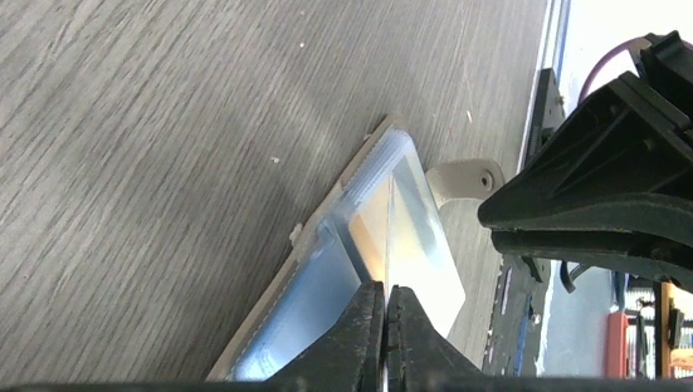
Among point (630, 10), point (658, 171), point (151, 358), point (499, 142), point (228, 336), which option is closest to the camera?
point (151, 358)

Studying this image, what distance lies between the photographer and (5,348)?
0.356 feet

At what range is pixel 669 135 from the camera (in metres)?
0.18

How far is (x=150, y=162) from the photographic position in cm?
13.9

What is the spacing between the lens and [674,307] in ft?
8.29

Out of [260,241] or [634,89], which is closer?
[260,241]

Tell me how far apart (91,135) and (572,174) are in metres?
0.17

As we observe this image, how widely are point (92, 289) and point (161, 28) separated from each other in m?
0.07

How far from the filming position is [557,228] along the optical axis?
8.25 inches

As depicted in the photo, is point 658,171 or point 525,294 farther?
point 525,294

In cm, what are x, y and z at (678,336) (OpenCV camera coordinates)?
(163.9, 69.0, 250.4)

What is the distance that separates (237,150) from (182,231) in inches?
1.24

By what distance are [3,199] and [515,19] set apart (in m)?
0.41

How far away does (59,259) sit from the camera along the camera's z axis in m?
0.12

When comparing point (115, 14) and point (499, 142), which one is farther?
point (499, 142)

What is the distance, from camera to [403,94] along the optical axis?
0.26 meters

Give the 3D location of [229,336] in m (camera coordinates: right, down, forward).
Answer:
(-0.033, 0.040, 0.156)

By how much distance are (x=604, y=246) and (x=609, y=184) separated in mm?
27

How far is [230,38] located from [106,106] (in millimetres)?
49

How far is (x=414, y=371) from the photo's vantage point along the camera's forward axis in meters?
0.08

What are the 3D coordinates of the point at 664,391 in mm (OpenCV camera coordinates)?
(20, 12, 32)

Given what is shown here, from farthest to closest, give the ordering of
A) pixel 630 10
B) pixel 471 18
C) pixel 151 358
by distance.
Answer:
pixel 630 10
pixel 471 18
pixel 151 358

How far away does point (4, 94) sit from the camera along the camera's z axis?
11.3 cm
